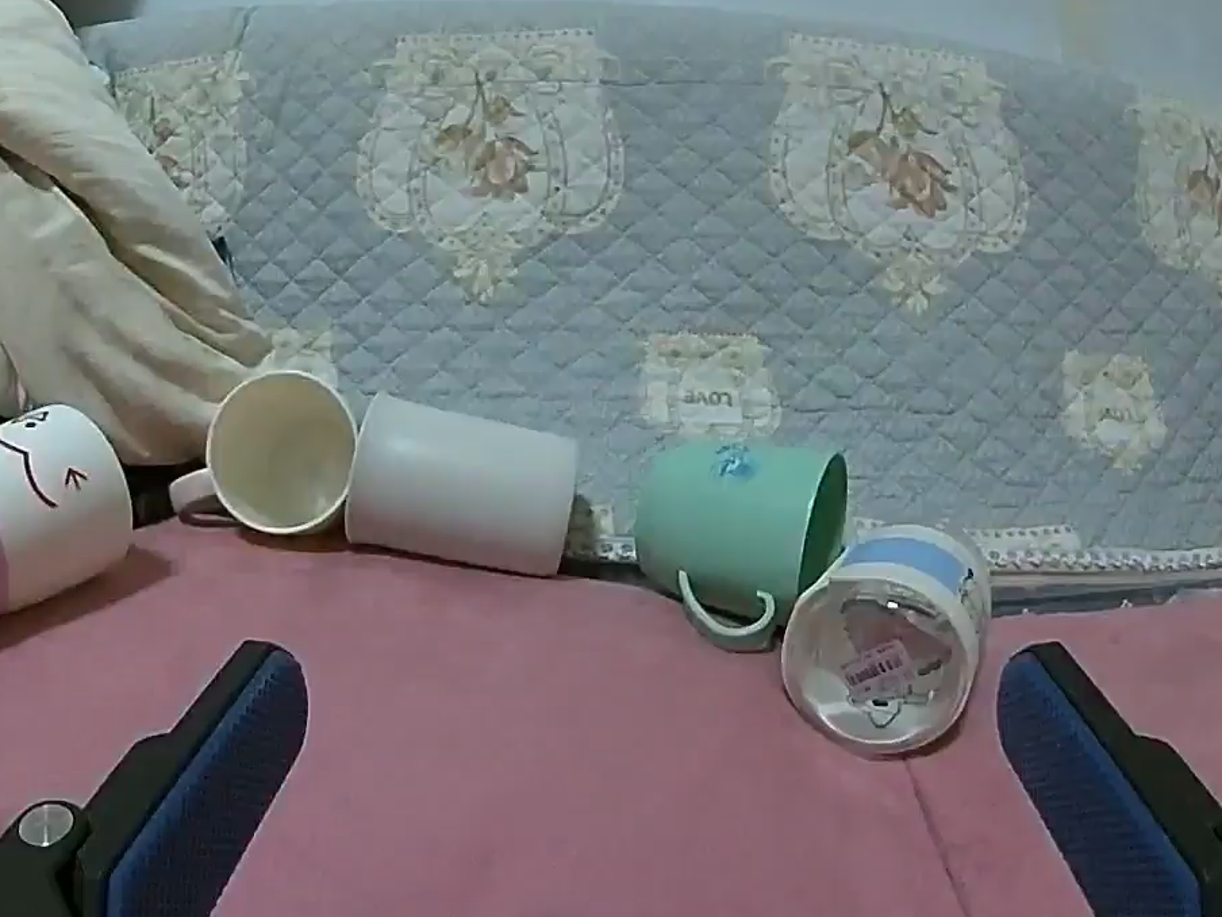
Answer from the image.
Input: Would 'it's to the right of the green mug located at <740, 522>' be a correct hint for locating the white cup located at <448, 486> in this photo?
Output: No
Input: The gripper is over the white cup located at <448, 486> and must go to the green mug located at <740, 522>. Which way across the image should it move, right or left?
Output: Right
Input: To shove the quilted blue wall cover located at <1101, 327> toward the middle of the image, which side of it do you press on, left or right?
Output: Right
